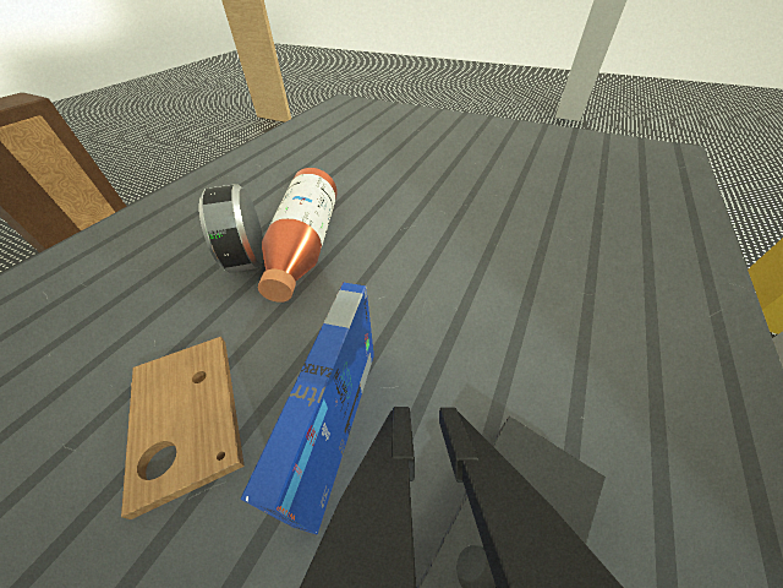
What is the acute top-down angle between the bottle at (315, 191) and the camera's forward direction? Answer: 4°
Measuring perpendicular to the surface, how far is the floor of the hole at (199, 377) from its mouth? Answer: 8 millimeters
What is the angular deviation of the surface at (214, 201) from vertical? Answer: 73°
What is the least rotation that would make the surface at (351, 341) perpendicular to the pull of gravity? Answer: 90°
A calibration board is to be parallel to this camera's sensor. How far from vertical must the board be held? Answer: 48°
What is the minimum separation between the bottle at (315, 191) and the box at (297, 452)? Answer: 75 millimeters
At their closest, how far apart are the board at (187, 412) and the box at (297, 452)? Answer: 47 millimeters
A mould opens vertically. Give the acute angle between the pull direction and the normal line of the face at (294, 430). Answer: 0°
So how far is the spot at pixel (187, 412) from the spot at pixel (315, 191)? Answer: 243 millimeters
